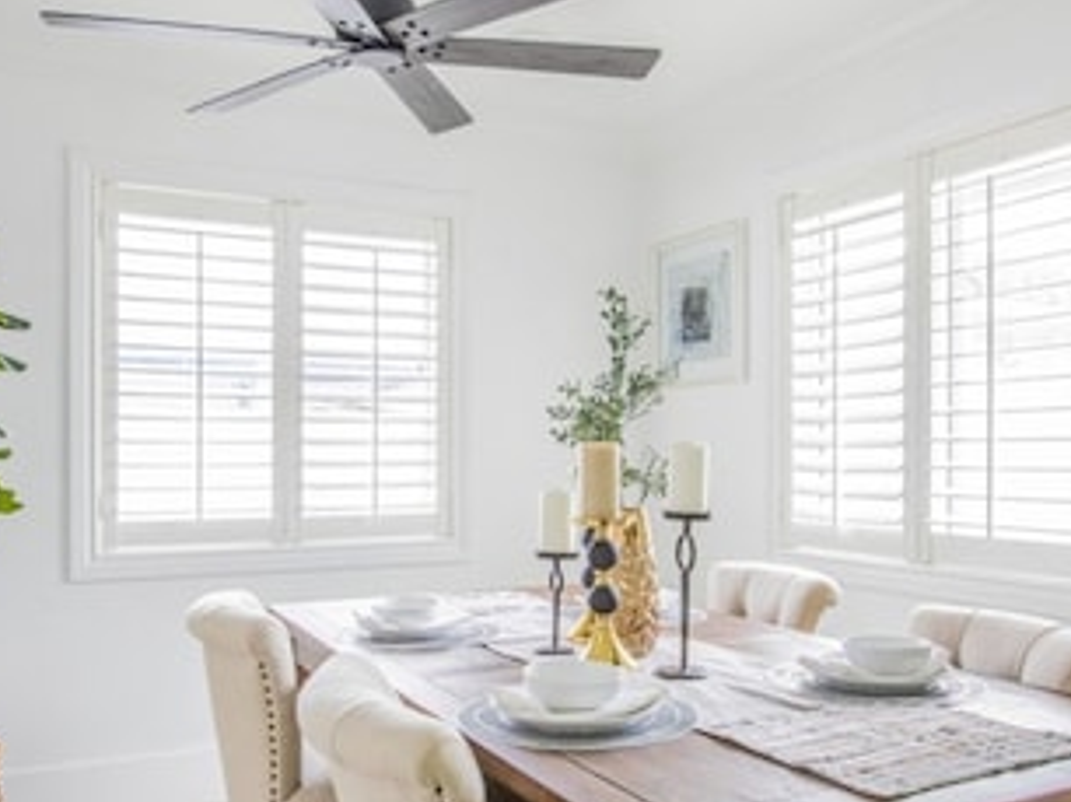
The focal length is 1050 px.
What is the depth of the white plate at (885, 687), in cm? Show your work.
Opposite edges: (804, 674), (951, 683)
True span ≈ 26.4 cm
Span in the image = √((951 - 804)² + (683 - 674)²) = 147 px
Distance from the camera = focal length · true span / span in the image = 1050 · 26.4 / 147 = 188.6 cm
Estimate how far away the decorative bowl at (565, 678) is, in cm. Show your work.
Opposite edges: (523, 682), (620, 682)
True span ≈ 15.5 cm
Span in the image = 620 - 523 = 97 px
Distance from the camera = focal length · true span / span in the image = 1050 · 15.5 / 97 = 167.8 cm
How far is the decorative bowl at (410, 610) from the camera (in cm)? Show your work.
Opposite edges: (370, 616), (440, 609)
True span ≈ 17.1 cm
Span in the image = √((440 - 370)² + (616 - 609)²) = 70 px
Distance from the camera = focal length · true span / span in the image = 1050 · 17.1 / 70 = 256.5 cm
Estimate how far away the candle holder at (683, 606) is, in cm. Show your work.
Opposite edges: (686, 510), (681, 681)
True span ≈ 33.8 cm
Span in the image = √((686 - 681)² + (681 - 510)²) = 171 px
Distance from the camera = focal length · true span / span in the image = 1050 · 33.8 / 171 = 207.5 cm
